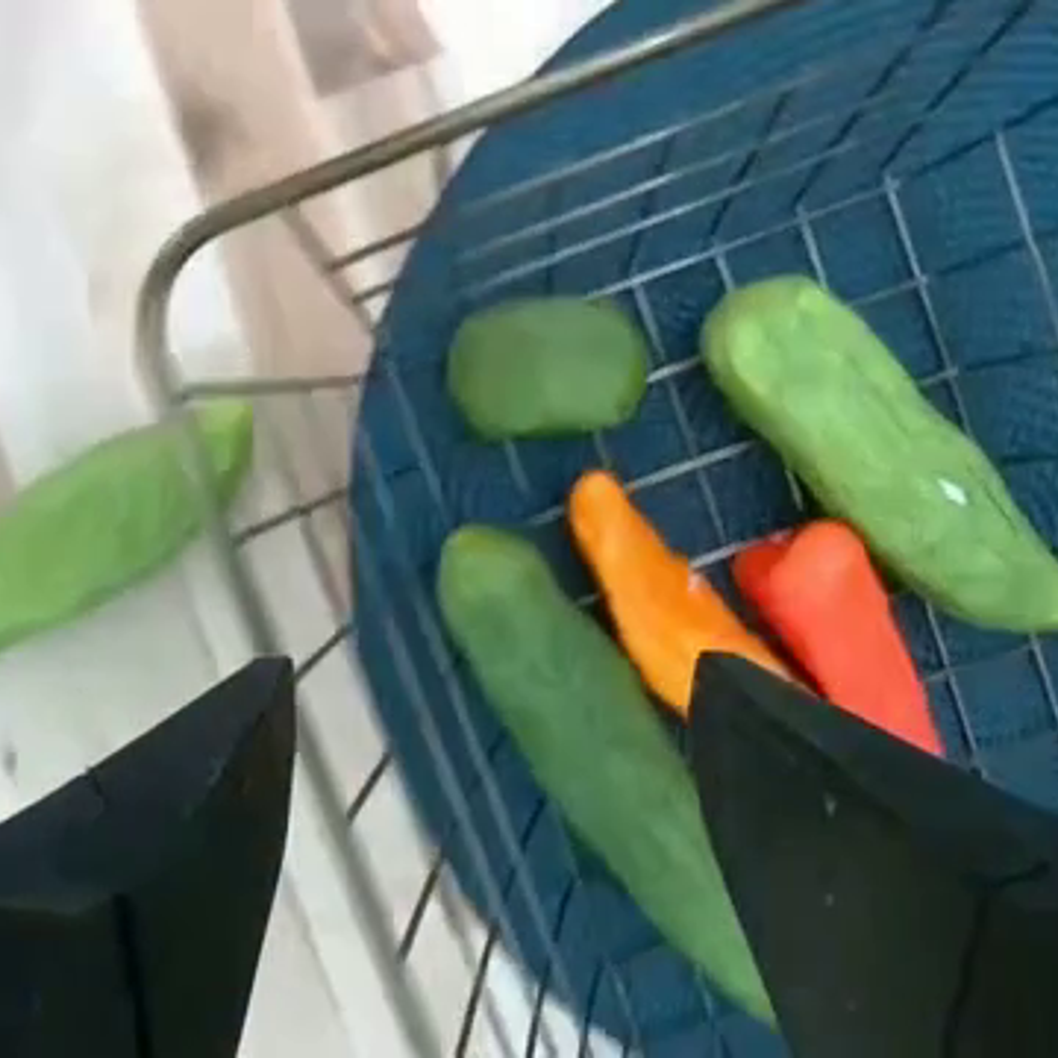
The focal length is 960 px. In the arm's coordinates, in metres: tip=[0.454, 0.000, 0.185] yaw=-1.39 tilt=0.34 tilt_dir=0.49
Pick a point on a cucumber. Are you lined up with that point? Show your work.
Cucumber: pixel (553, 674)
Where the gripper would land: (507, 585)
Offset right in the picture ≈ 0.013 m
Offset up in the picture ≈ -0.024 m
Picture right, in the arm's axes = (cos(yaw), sin(yaw)) = (cos(-1.39), sin(-1.39)) = (0.180, -0.984)
Picture up, in the arm's axes = (-sin(yaw), cos(yaw)) = (0.984, 0.180)
Move = offset right × picture right + offset up × picture up = 0.013 × (0.180, -0.984) + (-0.024) × (0.984, 0.180) = (-0.021, -0.017) m
Goal = tip + move = (0.454, 0.000) + (-0.021, -0.017) = (0.433, -0.017) m
Length of the move = √((-0.021)² + (-0.017)²) = 0.027 m
Lined up (within 0.02 m)? 0.027 ≥ 0.02, so no
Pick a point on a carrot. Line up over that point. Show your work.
Carrot: pixel (671, 615)
Where the gripper would land: (507, 585)
Offset right in the picture ≈ 0.046 m
Offset up in the picture ≈ -0.009 m
Picture right, in the arm's axes = (cos(yaw), sin(yaw)) = (cos(-1.39), sin(-1.39)) = (0.180, -0.984)
Picture up, in the arm's axes = (-sin(yaw), cos(yaw)) = (0.984, 0.180)
Move = offset right × picture right + offset up × picture up = 0.046 × (0.180, -0.984) + (-0.009) × (0.984, 0.180) = (-0.001, -0.047) m
Goal = tip + move = (0.454, 0.000) + (-0.001, -0.047) = (0.453, -0.047) m
Length of the move = √((-0.001)² + (-0.047)²) = 0.047 m
Lined up before moving (within 0.02 m)? 0.047 ≥ 0.02, so no
